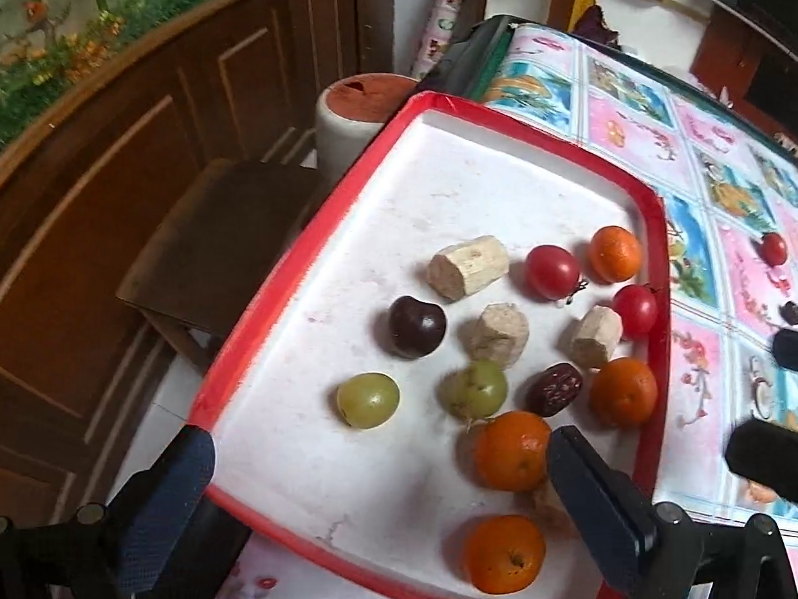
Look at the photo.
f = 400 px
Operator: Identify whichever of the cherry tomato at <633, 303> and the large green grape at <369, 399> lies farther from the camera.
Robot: The cherry tomato.
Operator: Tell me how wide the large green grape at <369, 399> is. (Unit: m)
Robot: 0.027 metres.
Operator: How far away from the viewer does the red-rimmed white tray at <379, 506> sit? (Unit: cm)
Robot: 15.9 centimetres.
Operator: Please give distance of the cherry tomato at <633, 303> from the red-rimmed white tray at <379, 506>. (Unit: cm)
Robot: 17.3 centimetres.
